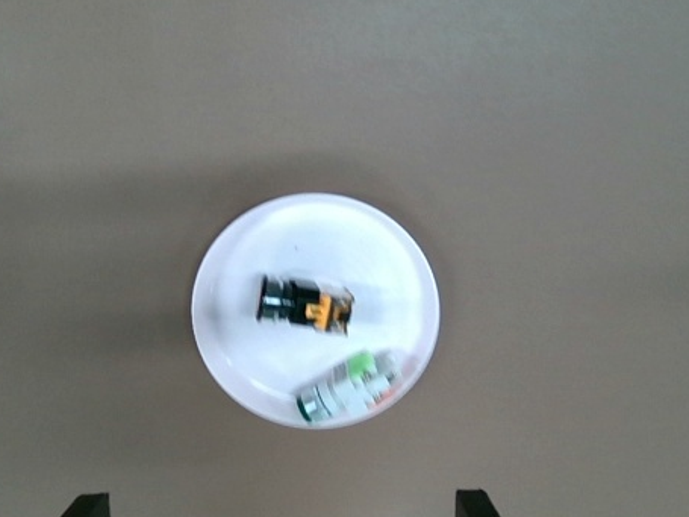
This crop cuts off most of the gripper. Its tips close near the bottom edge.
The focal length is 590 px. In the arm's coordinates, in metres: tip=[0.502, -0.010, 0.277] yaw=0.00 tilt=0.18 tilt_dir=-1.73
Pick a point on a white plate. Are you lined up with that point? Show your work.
White plate: at (235, 338)
Where the gripper would land: (313, 257)
Gap right in the image ~ -0.062 m
Gap up in the image ~ -0.064 m
Image right, in the arm's axes = (cos(yaw), sin(yaw)) = (cos(0.00), sin(0.00)) = (1.000, 0.000)
Image up, in the arm's axes = (-sin(yaw), cos(yaw)) = (0.000, 1.000)
Move = gap right * image right + gap up * image up = -0.062 * (1.000, 0.000) + (-0.064) * (0.000, 1.000) = (-0.062, -0.064) m
New position = tip + move = (0.502, -0.010) + (-0.062, -0.064) = (0.440, -0.074) m
Length of the move = sqrt((-0.062)**2 + (-0.064)**2) = 0.089 m
Lined up (within 0.02 m)? 0.089 >= 0.02, so no
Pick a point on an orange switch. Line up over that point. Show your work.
Orange switch: at (302, 305)
Where the gripper would land: (313, 257)
Gap right in the image ~ -0.007 m
Gap up in the image ~ -0.026 m
Image right, in the arm's axes = (cos(yaw), sin(yaw)) = (cos(0.00), sin(0.00)) = (1.000, 0.000)
Image up, in the arm's axes = (-sin(yaw), cos(yaw)) = (0.000, 1.000)
Move = gap right * image right + gap up * image up = -0.007 * (1.000, 0.000) + (-0.026) * (0.000, 1.000) = (-0.007, -0.026) m
New position = tip + move = (0.502, -0.010) + (-0.007, -0.026) = (0.495, -0.036) m
Length of the move = sqrt((-0.007)**2 + (-0.026)**2) = 0.027 m
Already lined up (within 0.02 m)? 0.027 >= 0.02, so no
